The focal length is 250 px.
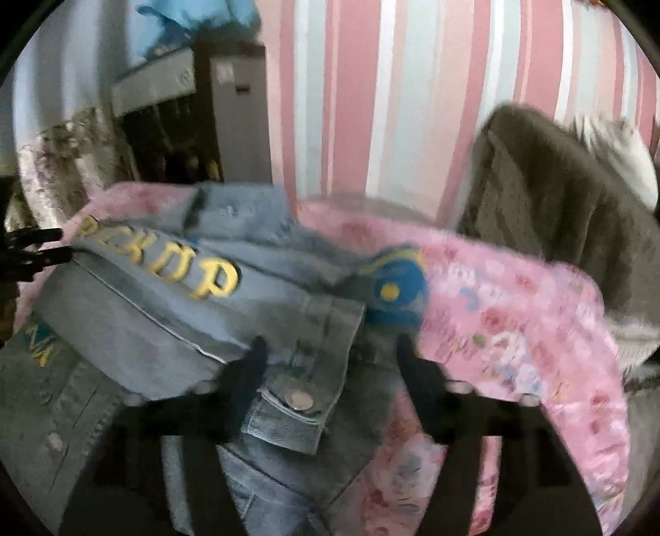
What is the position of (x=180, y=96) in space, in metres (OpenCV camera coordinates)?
(-0.321, -0.372, 0.375)

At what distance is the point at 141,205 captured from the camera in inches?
13.83

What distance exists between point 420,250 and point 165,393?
0.27 m

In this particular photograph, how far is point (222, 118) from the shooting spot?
484 mm

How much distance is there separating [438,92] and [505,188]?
1.023ft

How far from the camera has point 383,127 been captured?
628 mm

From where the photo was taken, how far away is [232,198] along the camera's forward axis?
1.040ft

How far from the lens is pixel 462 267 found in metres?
0.25

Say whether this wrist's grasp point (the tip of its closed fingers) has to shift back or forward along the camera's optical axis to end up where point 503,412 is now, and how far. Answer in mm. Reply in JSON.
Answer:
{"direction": "back", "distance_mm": 70}

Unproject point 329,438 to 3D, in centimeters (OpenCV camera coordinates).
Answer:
(-0.1, 9.2, 11.7)

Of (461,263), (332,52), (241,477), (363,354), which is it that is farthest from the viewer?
(332,52)

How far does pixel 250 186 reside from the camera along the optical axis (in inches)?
12.35

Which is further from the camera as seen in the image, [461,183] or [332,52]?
[461,183]

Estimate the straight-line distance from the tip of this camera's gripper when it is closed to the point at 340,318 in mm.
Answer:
39

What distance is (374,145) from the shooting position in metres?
0.67

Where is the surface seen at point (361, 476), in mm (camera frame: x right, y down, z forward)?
(18, 123, 115)

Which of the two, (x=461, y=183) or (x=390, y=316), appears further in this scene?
(x=461, y=183)

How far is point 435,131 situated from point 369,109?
0.636 ft

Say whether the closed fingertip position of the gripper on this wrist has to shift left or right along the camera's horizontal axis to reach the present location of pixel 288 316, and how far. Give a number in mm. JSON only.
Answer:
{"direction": "left", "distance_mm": 30}

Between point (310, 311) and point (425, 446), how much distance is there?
0.12 m

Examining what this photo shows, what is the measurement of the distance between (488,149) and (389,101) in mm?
304

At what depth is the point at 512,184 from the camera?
406mm

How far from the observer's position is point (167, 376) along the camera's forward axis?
12.2 centimetres

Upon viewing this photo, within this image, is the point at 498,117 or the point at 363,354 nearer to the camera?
the point at 363,354

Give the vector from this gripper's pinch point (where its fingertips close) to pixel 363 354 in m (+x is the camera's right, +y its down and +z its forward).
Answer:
(0.019, 0.016, 0.022)

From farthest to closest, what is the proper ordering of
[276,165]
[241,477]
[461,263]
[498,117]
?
[276,165]
[498,117]
[461,263]
[241,477]

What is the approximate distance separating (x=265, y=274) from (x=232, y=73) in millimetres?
579
